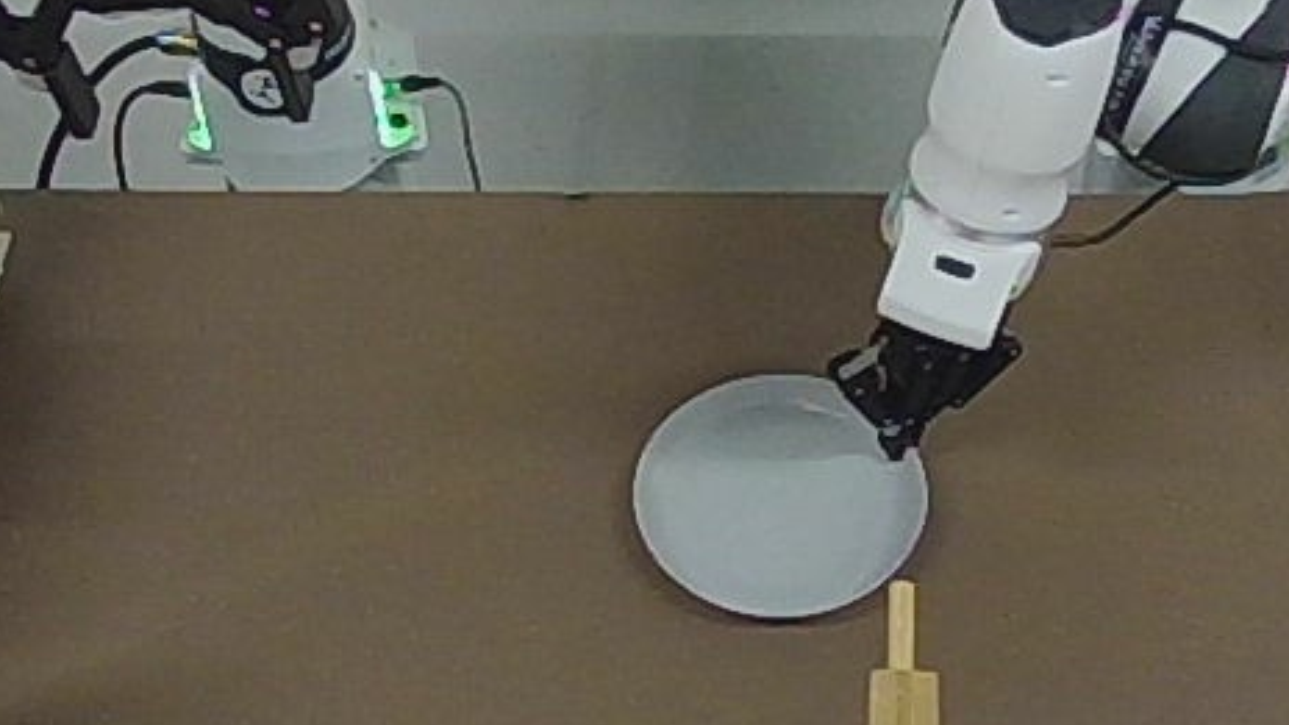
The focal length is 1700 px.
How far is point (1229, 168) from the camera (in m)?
0.923
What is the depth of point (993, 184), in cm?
88.5
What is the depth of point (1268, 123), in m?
0.910
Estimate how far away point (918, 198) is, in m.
0.920
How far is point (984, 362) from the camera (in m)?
1.066
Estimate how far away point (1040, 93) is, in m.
0.838
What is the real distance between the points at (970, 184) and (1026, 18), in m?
0.096
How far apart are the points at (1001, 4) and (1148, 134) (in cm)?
13.3
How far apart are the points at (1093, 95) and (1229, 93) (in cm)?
8.7
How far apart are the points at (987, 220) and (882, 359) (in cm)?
13.4
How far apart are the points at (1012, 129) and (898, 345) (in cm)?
18.4
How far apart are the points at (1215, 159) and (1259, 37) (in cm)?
6.6
